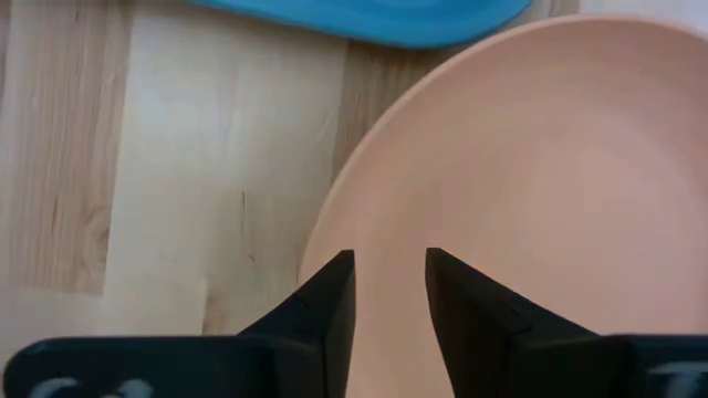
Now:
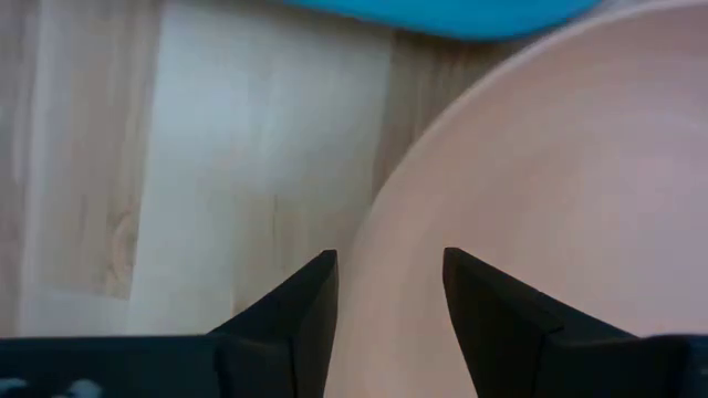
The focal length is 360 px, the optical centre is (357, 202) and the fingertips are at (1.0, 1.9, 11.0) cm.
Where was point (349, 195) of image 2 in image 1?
[309, 185]
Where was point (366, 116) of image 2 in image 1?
[323, 115]
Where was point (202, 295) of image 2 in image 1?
[174, 289]
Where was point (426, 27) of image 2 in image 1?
[378, 36]
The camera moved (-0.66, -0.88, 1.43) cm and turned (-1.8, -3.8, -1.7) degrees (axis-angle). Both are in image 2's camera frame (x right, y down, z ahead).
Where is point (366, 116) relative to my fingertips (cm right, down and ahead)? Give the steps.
In image 1: (323, 115)
Lens distortion: small, but the parallax is too slight for a reliable depth
Depth ~ 14.0 cm
Right of the camera = (x - centre x) * depth / focal length = (366 - 357) * 14.0 / 360 = 0.3 cm
Down from the camera = (y - centre y) * depth / focal length = (116 - 202) * 14.0 / 360 = -3.3 cm
Offset = (right, down, depth) - fingertips = (0.3, -3.3, 14.0) - (1.0, 1.9, 11.0) = (-0.7, -5.2, 3.0) cm
Would closing now pinch that exact spot? no
